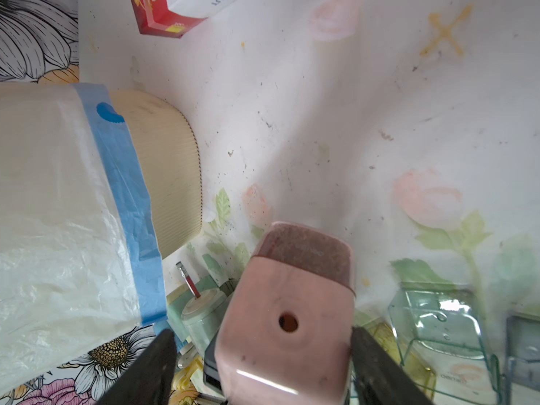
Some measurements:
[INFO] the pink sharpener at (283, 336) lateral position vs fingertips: 8 millimeters to the right
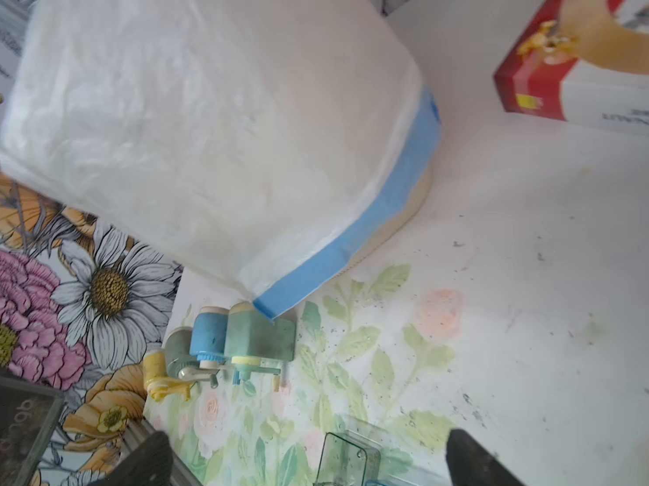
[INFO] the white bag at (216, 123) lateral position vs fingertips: 50 millimeters to the left
